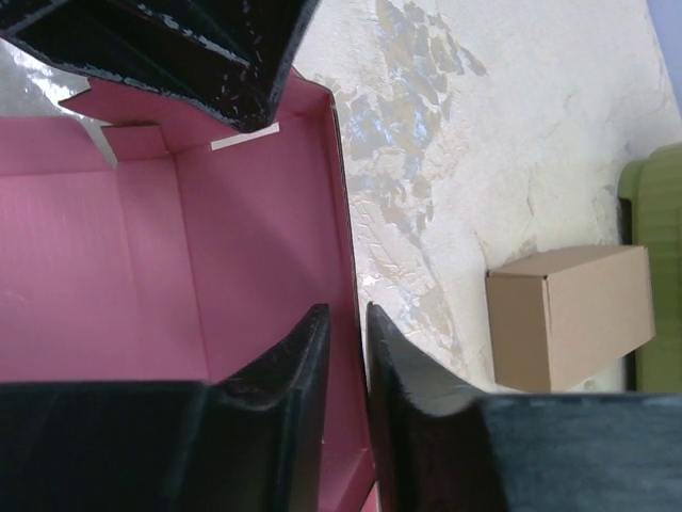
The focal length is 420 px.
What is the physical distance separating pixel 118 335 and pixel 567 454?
19.4 cm

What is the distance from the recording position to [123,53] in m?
0.097

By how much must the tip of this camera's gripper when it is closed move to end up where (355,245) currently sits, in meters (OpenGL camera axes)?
(0.005, 0.029, -0.121)

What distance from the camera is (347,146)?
26.8cm

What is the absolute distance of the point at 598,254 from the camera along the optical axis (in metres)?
0.368

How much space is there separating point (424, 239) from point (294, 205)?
0.561ft

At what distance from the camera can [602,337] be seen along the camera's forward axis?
0.347 m

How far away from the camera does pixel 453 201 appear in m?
0.322

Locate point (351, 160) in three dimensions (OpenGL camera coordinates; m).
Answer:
(0.001, 0.065, -0.269)

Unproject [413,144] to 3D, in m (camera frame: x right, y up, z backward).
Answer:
(0.046, 0.084, -0.300)

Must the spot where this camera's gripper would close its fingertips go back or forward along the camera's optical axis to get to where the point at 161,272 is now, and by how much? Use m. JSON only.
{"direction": "forward", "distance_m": 0.043}

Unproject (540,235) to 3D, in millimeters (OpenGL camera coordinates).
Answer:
(178, 25, -388)

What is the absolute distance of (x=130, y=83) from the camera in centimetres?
10.1

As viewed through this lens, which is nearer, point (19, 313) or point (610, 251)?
point (19, 313)

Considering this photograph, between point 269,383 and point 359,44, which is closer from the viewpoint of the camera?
point 269,383

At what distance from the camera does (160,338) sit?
7.55 inches

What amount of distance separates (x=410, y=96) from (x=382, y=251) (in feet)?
0.375

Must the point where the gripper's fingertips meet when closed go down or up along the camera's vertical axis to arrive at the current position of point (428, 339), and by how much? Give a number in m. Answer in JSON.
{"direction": "down", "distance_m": 0.038}

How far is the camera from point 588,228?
438mm

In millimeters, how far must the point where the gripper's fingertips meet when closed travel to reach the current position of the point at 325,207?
38

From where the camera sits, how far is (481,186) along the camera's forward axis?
34.1 cm

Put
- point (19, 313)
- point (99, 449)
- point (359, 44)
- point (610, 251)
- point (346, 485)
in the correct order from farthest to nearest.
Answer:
point (610, 251), point (359, 44), point (19, 313), point (346, 485), point (99, 449)

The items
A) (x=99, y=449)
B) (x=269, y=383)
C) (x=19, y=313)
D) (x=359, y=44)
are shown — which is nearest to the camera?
(x=99, y=449)

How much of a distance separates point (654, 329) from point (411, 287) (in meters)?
0.280

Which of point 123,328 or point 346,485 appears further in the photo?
point 123,328

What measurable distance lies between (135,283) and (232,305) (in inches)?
1.83

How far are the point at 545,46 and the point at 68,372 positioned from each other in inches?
17.89
